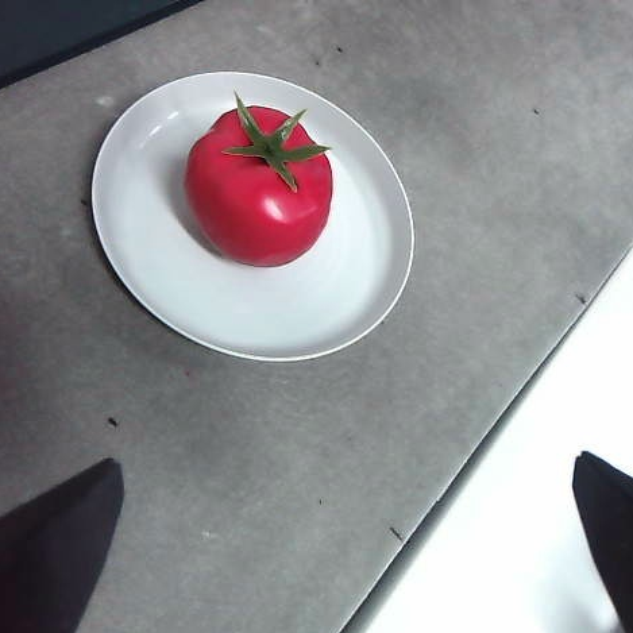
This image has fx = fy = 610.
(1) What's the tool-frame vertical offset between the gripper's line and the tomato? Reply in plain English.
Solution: 3.2 centimetres up in the tool frame.
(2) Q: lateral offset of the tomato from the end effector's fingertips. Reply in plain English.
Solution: That's 4.8 centimetres to the left.
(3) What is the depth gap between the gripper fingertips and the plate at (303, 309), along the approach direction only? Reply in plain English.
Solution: That'd be 23.3 centimetres.
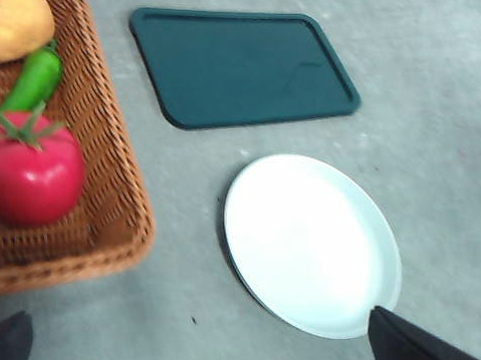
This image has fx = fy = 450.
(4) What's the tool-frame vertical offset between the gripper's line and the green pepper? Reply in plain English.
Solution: 4.7 centimetres up in the tool frame.
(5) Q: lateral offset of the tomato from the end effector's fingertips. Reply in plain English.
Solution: That's 11.3 centimetres to the left.
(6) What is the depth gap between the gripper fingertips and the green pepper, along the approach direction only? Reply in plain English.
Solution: That'd be 29.4 centimetres.
